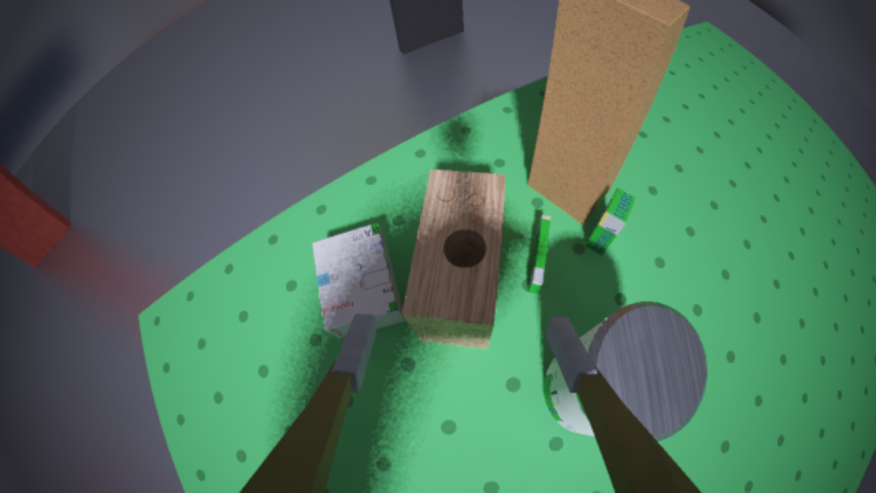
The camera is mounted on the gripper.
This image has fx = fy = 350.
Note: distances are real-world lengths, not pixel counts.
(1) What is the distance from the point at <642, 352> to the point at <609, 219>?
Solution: 0.126 m
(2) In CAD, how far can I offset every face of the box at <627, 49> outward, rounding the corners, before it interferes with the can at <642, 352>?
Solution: 0.106 m
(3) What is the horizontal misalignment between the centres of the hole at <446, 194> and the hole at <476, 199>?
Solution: 0.021 m
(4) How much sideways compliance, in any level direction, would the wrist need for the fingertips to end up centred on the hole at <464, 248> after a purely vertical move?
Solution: 0.063 m
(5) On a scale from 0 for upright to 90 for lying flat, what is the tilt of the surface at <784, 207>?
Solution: 90°
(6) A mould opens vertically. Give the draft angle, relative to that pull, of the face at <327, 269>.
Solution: 90°
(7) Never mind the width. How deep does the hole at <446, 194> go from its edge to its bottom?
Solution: 0.005 m
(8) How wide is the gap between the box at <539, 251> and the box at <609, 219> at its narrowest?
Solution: 0.038 m
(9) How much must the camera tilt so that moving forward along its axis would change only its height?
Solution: 27°
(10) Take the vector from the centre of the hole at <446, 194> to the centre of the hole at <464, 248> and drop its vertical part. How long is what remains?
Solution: 0.042 m
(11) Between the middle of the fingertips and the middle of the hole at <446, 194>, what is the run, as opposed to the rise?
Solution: 0.104 m
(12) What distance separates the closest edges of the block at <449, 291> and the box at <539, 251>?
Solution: 0.029 m
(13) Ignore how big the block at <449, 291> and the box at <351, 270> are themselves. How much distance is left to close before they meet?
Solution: 0.015 m
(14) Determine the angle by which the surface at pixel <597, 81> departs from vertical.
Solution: 0°
